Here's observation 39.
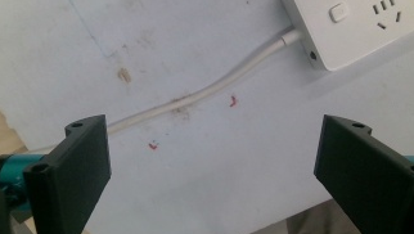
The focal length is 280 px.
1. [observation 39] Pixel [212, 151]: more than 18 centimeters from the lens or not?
yes
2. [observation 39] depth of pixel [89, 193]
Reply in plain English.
Approximately 9 centimeters.
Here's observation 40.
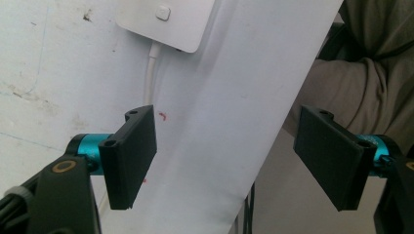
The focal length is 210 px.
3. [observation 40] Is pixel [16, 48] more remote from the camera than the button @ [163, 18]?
yes
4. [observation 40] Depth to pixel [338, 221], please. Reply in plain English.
That's 113 centimeters.
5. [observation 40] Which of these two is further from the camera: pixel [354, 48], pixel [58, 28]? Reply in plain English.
That's pixel [354, 48].
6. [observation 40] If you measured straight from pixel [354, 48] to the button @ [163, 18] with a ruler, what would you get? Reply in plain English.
46 centimeters or so.
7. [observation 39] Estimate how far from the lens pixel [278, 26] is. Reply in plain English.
27 centimeters or so.
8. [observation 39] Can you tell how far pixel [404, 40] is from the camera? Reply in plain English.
Pixel [404, 40] sits about 27 centimeters away.
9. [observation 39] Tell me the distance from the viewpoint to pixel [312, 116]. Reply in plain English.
It's 29 centimeters away.
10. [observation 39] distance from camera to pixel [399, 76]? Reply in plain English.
28 centimeters, roughly.
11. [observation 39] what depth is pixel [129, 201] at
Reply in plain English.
I'd estimate 31 centimeters.
